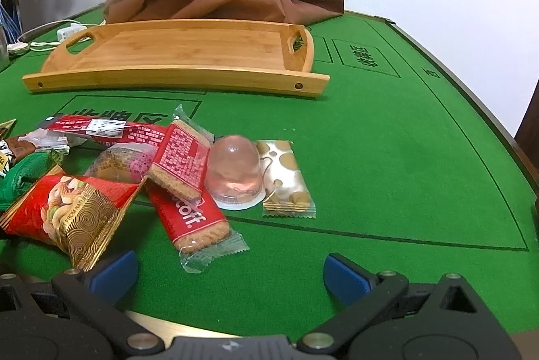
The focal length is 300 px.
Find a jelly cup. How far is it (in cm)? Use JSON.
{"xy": [233, 171], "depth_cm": 18.4}
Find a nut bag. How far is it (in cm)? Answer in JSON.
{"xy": [70, 212], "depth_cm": 13.4}
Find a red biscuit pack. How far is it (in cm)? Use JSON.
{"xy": [191, 220], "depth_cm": 17.3}
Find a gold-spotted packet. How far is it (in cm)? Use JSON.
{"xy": [284, 175], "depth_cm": 19.2}
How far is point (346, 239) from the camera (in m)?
0.17
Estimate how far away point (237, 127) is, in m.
0.26
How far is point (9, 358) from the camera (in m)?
0.04
